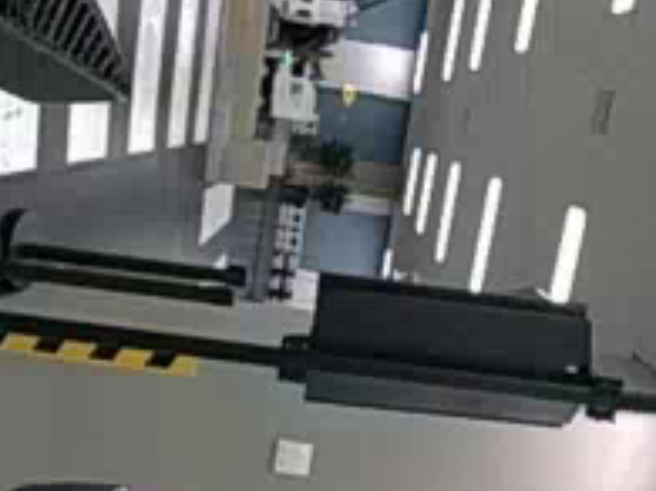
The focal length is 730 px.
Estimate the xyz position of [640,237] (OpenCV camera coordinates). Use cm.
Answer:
(147.6, -4.1, 333.0)

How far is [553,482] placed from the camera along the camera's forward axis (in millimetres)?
2485

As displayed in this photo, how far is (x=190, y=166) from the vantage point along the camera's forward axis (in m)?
5.75

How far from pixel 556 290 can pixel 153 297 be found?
2627mm

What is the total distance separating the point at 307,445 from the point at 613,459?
3.559 feet

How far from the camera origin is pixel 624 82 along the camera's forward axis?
380.1 cm

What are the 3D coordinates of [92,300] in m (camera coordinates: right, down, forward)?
(-0.836, 0.203, 2.671)

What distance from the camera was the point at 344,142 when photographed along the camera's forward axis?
30.644 feet

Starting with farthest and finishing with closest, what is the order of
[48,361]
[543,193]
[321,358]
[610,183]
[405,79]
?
[405,79], [543,193], [610,183], [48,361], [321,358]

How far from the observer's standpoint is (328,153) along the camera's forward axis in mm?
9319

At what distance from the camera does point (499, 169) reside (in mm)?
6286

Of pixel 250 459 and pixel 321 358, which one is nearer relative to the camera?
pixel 321 358

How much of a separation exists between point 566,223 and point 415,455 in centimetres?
238.3

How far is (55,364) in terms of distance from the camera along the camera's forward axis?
8.049ft

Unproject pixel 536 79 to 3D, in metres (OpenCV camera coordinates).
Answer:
(1.608, -1.279, 5.567)

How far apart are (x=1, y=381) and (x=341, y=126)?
284.88 inches

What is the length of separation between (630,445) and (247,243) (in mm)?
7257

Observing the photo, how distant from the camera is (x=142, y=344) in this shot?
1714 millimetres

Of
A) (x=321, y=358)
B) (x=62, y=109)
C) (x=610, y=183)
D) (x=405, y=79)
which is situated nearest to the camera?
(x=321, y=358)

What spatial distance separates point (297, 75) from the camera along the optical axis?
8.31 metres

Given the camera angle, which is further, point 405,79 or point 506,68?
point 405,79

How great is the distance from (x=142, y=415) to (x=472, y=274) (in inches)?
183.53

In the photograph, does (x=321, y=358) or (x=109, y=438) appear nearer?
(x=321, y=358)
